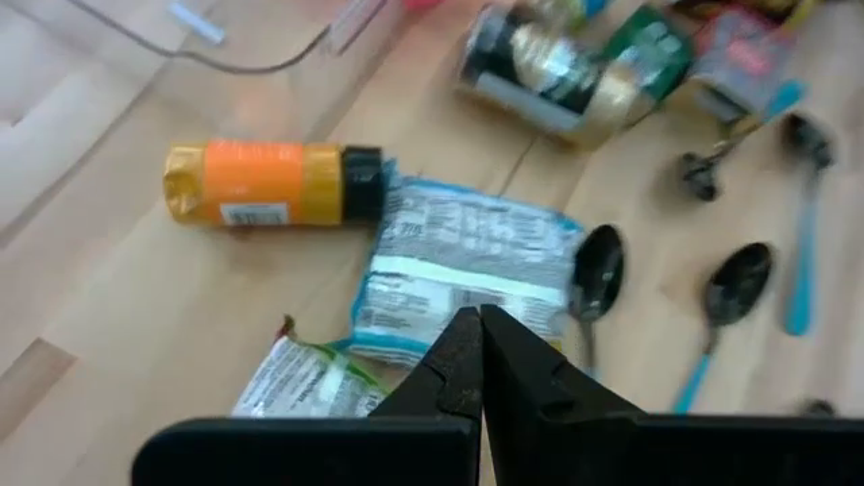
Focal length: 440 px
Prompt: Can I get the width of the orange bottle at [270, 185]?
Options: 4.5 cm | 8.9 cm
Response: 4.5 cm

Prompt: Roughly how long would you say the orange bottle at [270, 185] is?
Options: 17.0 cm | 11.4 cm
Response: 11.4 cm

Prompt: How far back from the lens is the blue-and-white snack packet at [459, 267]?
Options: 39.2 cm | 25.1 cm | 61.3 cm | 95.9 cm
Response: 25.1 cm

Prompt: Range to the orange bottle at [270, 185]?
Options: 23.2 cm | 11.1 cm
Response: 23.2 cm

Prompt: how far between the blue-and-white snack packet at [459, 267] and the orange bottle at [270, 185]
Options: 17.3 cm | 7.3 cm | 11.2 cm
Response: 11.2 cm

